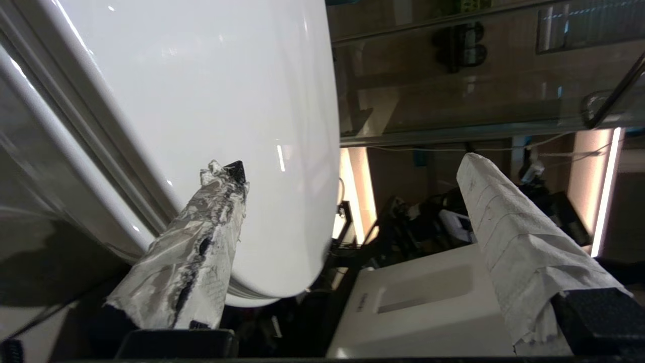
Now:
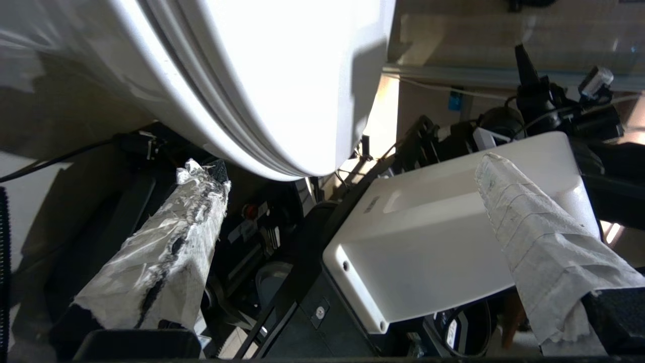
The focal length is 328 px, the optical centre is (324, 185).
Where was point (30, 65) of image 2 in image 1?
[42, 225]
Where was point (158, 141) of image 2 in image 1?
hidden
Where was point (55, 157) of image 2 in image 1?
[65, 300]
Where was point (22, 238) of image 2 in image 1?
out of view
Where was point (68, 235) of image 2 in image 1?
out of view
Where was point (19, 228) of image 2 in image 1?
out of view
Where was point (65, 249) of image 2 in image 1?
out of view
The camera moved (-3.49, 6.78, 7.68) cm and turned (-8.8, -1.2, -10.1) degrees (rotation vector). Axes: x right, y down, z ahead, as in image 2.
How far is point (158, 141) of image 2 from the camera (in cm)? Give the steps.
In image 1: hidden, so can't triangulate
Depth ~ 45.4 cm
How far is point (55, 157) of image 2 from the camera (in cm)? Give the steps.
In image 1: (65, 300)
Lens distortion: small
Without the rotation = (65, 300) rotated by (8.8, 1.2, 10.1) degrees = (72, 201)
Disparity in y = 201 - 157 = 44 px
Pixels from centre = 201 - 185 = 16 px
Depth = (focal length * move down - pixels from centre * move ahead) / disparity = (328 * 6.78 - 16 * 7.68) / 44 = (2223.84 - 122.88) / 44 = 2100.96 / 44 = 47.7 cm
